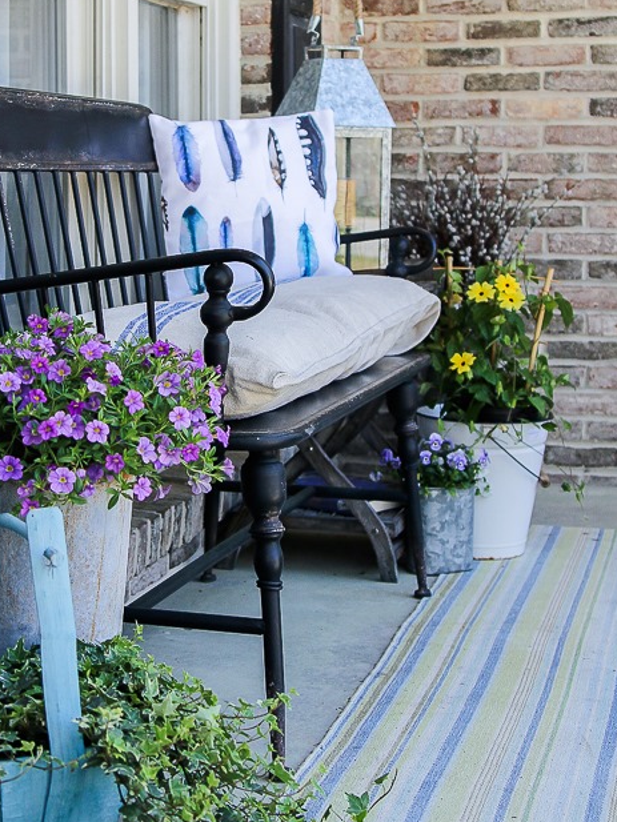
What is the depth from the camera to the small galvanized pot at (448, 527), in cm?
323.4
